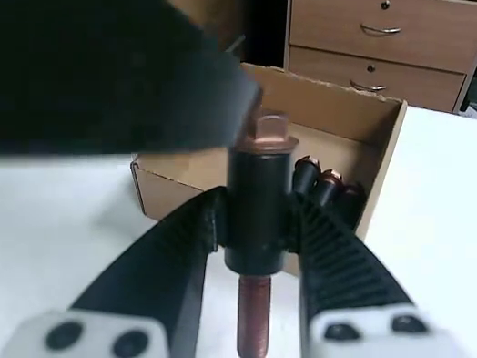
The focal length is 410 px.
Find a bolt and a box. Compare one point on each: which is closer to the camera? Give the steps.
Bolt: pixel (253, 287), depth ≈ 13.5 cm
Box: pixel (344, 126), depth ≈ 37.4 cm
Comparison: 13.5 < 37.4
Answer: bolt
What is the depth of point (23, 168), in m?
0.315
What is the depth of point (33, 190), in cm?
29.9
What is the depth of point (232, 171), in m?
0.125
